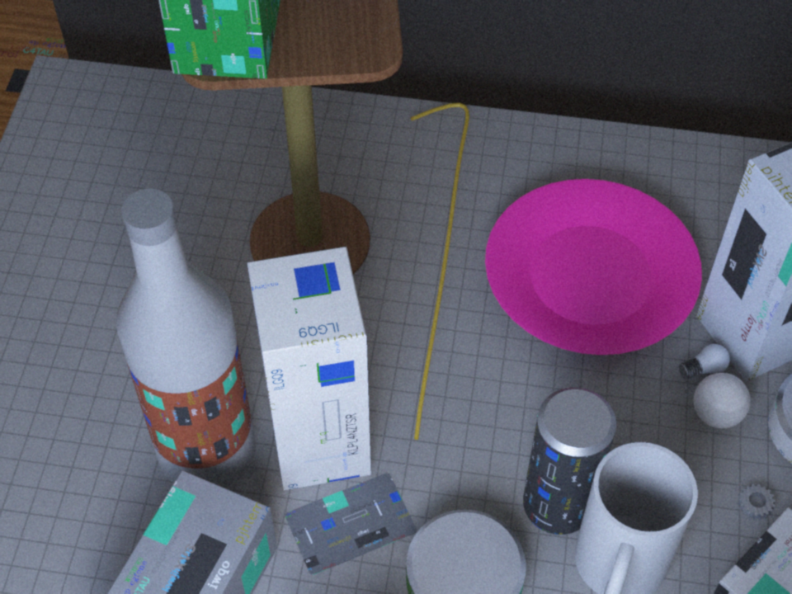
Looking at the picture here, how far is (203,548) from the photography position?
919 millimetres

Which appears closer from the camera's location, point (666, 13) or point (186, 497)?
point (186, 497)

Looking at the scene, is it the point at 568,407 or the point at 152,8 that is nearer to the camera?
the point at 568,407

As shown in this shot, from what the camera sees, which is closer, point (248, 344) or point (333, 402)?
point (333, 402)

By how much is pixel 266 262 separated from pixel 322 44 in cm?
14.9

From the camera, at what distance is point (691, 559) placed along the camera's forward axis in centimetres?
99.0

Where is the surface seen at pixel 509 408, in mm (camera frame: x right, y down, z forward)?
(90, 88, 1061)

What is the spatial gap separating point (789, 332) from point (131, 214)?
20.70 inches

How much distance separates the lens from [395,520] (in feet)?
3.303

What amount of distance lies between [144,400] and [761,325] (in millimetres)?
461

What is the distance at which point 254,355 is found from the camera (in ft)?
3.573

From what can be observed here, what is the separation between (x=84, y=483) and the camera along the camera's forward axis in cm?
102.5

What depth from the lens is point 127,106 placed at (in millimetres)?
1241

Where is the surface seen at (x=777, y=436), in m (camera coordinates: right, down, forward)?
(0.292, 0.107, 1.029)

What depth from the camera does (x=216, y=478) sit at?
39.60 inches

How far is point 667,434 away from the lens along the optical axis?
104.9 centimetres

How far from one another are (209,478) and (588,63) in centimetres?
56.2
